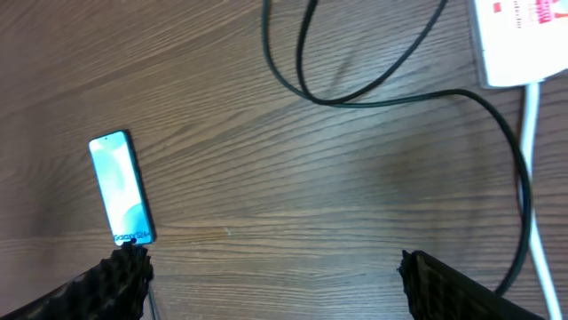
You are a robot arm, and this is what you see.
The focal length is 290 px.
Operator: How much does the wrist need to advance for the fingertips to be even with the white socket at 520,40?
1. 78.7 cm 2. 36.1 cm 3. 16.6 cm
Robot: 3
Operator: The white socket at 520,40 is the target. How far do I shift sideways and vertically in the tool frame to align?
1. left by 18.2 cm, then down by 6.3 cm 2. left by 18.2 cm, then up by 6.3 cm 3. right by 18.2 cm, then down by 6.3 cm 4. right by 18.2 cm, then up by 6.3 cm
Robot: 4
